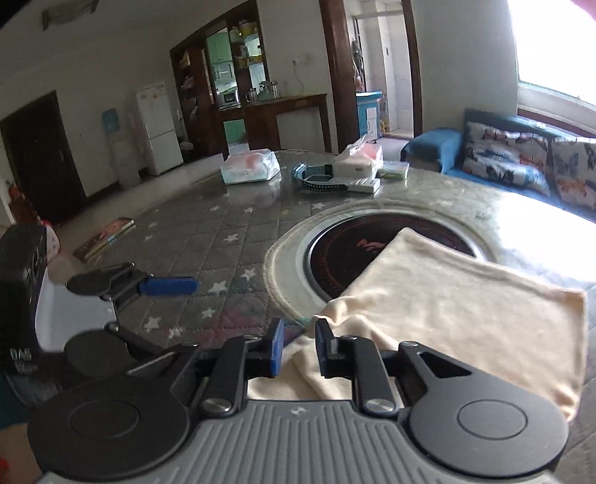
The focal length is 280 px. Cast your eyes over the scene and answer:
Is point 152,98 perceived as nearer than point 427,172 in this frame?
No

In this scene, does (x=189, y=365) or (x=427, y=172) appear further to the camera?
(x=427, y=172)

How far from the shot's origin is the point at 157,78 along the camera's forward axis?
3.343 m

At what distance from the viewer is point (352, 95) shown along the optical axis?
7.540 ft

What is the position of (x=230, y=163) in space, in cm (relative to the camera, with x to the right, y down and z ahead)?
(-16.4, -22.8, 62.5)

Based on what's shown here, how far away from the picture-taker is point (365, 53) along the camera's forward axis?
3.280m

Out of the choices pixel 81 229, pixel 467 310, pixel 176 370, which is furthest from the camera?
pixel 81 229

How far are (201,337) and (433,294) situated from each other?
25.2 cm

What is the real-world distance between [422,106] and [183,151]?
3.763 meters

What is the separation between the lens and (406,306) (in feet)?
0.873

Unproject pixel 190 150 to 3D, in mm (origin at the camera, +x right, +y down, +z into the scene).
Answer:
(-1793, -1793, 4114)

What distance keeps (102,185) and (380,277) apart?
14.849ft

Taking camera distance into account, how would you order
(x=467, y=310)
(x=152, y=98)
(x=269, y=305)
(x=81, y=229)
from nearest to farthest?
(x=467, y=310) < (x=269, y=305) < (x=81, y=229) < (x=152, y=98)

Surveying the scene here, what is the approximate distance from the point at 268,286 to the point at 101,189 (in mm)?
4425

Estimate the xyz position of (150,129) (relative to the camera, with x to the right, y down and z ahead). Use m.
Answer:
(-2.124, -1.852, 3.235)

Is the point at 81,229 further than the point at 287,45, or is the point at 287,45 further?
the point at 81,229

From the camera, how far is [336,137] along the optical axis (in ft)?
8.242

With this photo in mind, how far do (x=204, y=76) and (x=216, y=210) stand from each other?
4159 mm

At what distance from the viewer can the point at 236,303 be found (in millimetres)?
306

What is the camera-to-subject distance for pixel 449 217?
1.310 feet

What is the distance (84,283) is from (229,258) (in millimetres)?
220

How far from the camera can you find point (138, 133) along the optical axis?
10.851 feet

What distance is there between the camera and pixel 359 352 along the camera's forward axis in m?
0.087
